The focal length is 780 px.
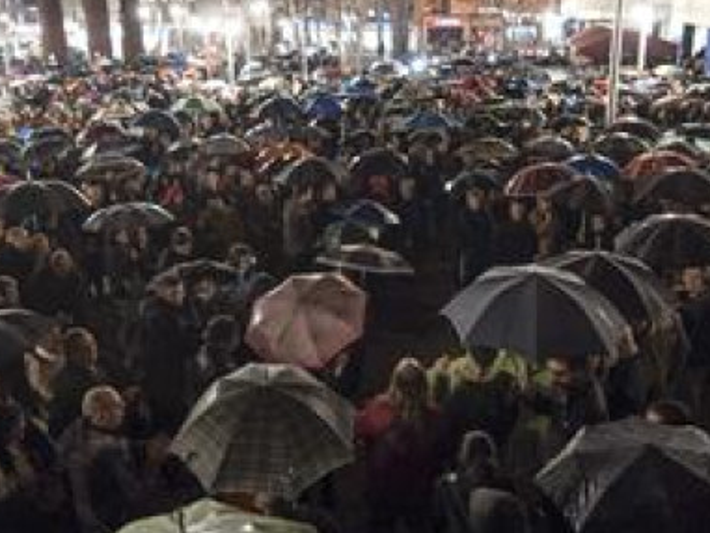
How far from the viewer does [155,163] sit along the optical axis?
1513 centimetres

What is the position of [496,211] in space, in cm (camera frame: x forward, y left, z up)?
(1027, -186, 75)

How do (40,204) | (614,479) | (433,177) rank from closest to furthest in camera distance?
(614,479) < (40,204) < (433,177)

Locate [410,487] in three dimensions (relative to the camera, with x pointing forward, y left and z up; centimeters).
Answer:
(559, -38, -151)

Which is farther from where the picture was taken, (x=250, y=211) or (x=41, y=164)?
(x=41, y=164)

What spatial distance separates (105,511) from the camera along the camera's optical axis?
17.9ft

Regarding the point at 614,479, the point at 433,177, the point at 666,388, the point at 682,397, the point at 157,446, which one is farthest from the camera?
the point at 433,177

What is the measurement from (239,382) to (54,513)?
70.9 inches

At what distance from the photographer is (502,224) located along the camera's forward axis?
31.9ft

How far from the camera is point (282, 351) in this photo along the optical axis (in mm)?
6361

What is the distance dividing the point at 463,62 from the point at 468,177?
1093 inches

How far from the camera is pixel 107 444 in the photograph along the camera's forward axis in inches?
209

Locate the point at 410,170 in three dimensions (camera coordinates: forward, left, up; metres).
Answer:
(12.54, -0.90, 1.58)

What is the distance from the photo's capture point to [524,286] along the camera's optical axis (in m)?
5.71

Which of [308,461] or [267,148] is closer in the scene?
[308,461]

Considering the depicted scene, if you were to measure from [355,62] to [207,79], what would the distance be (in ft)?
41.5

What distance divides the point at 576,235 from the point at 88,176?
716cm

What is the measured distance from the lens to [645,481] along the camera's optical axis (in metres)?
3.93

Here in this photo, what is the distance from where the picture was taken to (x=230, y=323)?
6672mm

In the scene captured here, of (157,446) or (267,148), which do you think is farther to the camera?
(267,148)

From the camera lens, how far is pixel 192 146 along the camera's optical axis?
1334 centimetres

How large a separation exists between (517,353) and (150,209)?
18.4ft

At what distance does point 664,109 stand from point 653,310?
13.9 meters
